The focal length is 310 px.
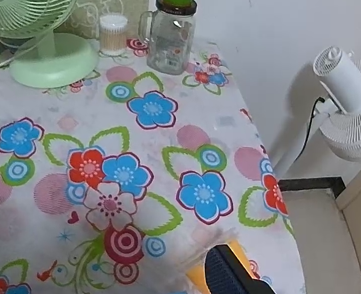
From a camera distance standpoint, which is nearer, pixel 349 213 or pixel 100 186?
pixel 100 186

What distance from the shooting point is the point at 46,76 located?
50.5 cm

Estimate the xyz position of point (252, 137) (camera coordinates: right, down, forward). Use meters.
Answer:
(0.125, -0.017, 0.521)

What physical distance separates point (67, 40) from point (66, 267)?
0.451m

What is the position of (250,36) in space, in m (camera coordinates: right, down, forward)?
(0.186, -0.269, 0.729)

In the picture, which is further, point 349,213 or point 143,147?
point 349,213

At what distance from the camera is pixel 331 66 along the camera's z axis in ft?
2.112

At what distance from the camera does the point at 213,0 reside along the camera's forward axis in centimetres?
63.6

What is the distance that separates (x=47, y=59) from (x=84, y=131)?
185mm

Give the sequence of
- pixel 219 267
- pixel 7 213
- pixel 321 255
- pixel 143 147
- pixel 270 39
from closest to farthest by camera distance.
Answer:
pixel 219 267
pixel 7 213
pixel 143 147
pixel 270 39
pixel 321 255

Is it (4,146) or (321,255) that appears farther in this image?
(321,255)

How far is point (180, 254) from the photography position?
1.191ft

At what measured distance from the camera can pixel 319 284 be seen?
3.801ft

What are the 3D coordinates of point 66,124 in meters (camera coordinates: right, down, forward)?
(-0.177, -0.037, 0.461)

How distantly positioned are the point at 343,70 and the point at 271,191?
1.256ft

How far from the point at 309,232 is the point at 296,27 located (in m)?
0.934

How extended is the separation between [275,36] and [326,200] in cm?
101.0

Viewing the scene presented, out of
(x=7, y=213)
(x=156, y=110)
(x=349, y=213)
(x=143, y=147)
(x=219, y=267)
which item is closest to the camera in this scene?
(x=219, y=267)

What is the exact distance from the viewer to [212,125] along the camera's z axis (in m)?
0.519

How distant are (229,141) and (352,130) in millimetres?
396

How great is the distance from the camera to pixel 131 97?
1.726 feet

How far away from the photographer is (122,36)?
57.8 centimetres

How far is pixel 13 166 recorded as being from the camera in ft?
1.283
